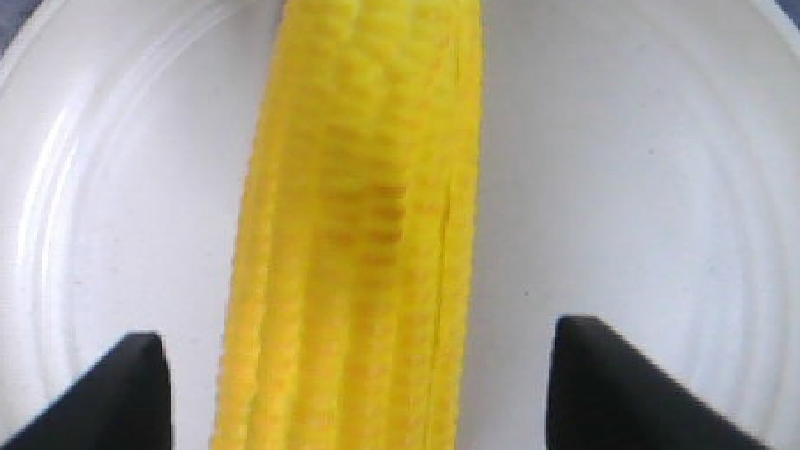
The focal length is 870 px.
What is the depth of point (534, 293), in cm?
19.1
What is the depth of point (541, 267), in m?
0.191
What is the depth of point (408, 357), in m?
0.143
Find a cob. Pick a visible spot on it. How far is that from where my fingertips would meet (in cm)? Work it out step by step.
Where the fingertips would meet: pixel (360, 373), depth: about 12.0 cm
Cob: pixel (352, 265), depth: about 14.0 cm
Forward = object depth - fingertip depth = 14.0 - 12.0 = 2.0 cm
Right of the fingertips: about -0.1 cm
Down from the fingertips: about -1.3 cm
Total distance = sqrt(forward^2 + right^2 + down^2) = sqrt(2.0^2 + (-0.1)^2 + (-1.3)^2) = 2.4 cm
